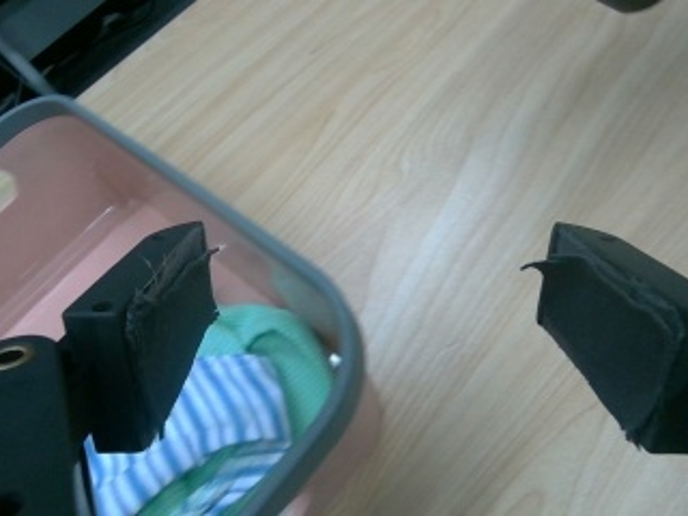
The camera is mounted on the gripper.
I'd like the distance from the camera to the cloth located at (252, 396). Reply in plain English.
The cloth located at (252, 396) sits 21.3 cm from the camera.
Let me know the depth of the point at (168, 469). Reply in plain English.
Seen from the camera, the point at (168, 469) lies at a depth of 18.8 cm.
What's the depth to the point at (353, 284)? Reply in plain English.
The point at (353, 284) is at a depth of 25.4 cm.
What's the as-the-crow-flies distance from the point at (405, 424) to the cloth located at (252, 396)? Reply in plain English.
The direct distance between the point at (405, 424) and the cloth located at (252, 396) works out to 7.1 cm.
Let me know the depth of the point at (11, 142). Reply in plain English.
From the viewpoint of this photo, the point at (11, 142) is 27.1 cm away.
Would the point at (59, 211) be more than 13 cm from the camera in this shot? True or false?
true
